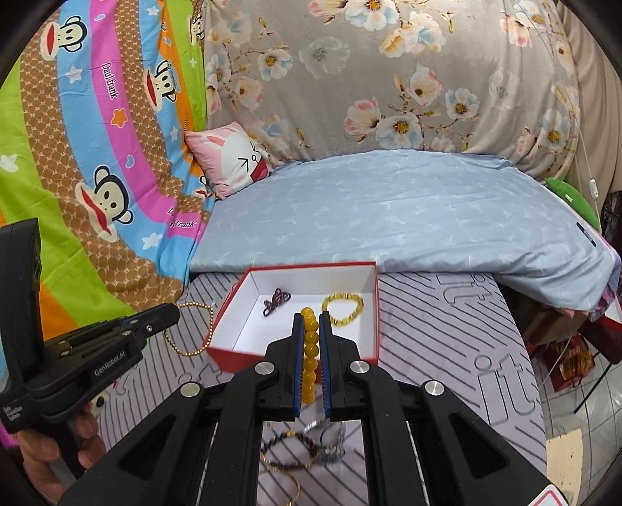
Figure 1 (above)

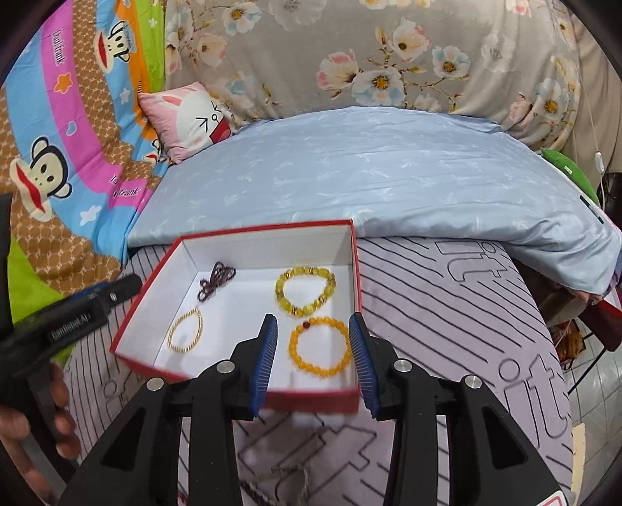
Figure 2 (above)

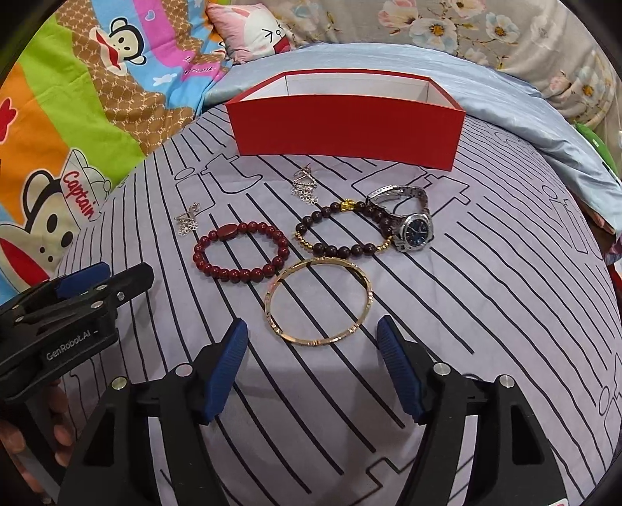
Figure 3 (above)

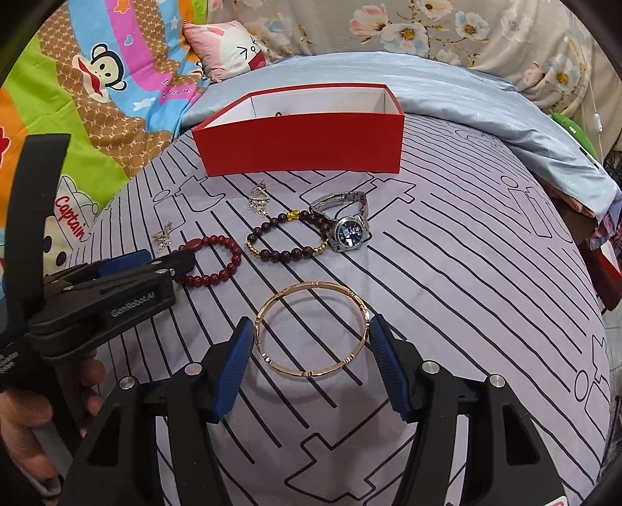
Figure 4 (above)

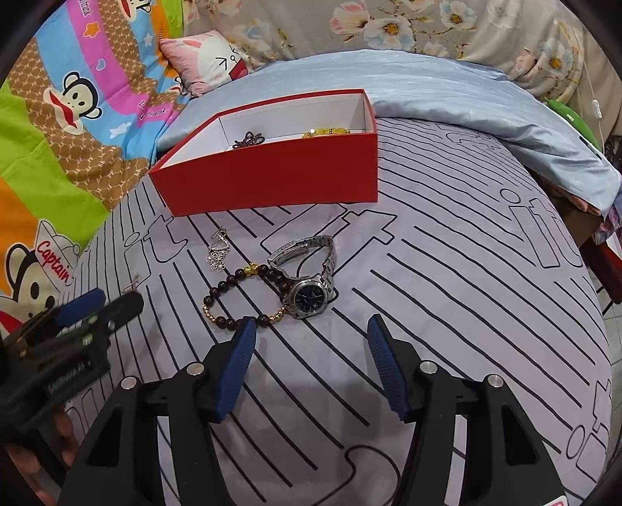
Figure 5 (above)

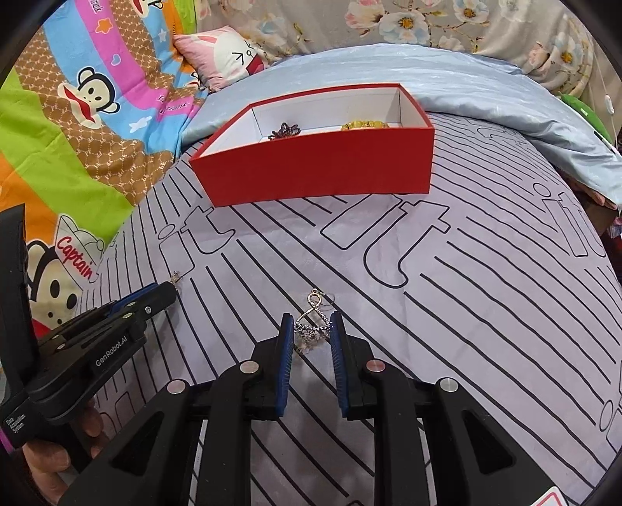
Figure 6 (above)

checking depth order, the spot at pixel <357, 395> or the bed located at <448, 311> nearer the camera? The spot at pixel <357, 395>.
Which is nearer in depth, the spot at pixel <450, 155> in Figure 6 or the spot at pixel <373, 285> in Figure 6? The spot at pixel <373, 285> in Figure 6.
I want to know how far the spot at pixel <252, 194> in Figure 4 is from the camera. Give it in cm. 23.2 centimetres.
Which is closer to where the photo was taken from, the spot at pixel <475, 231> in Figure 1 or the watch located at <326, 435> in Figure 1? The watch located at <326, 435> in Figure 1.
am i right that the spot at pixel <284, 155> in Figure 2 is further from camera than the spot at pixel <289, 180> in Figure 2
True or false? True.
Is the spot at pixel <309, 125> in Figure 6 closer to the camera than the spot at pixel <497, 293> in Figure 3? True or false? False.
